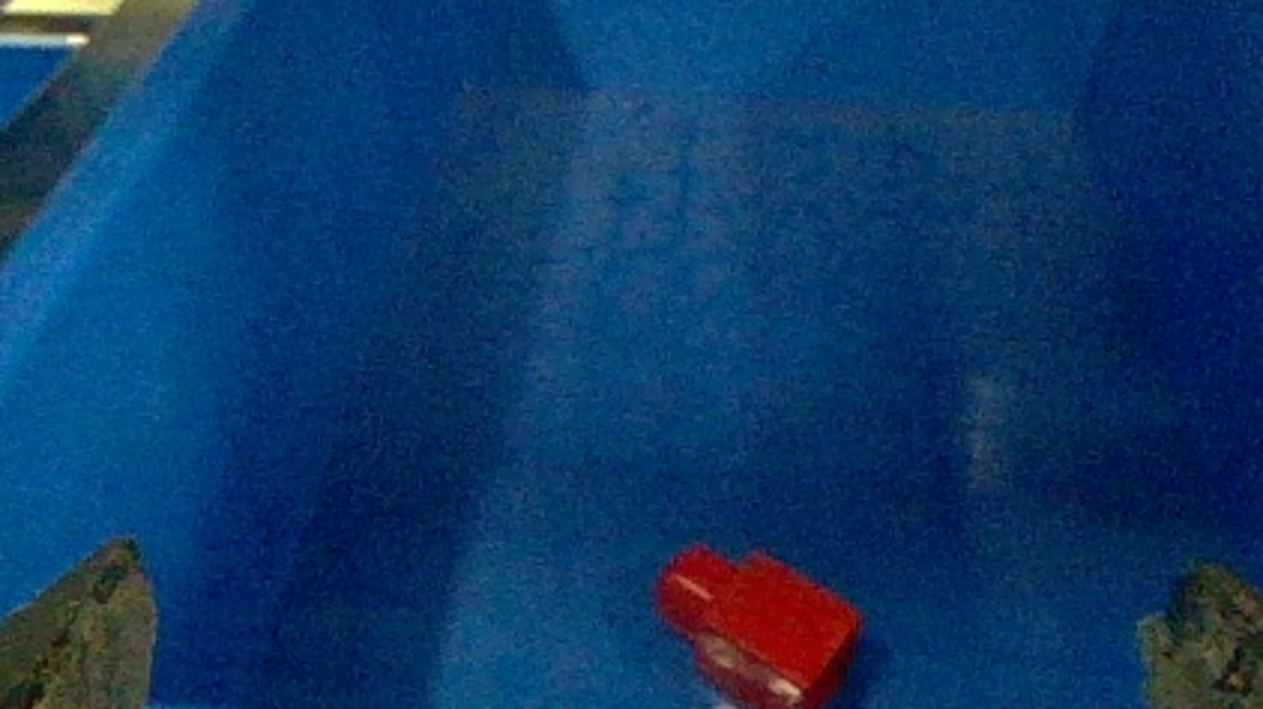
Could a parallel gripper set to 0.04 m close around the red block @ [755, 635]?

No.

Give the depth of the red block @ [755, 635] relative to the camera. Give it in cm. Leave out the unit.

34.6

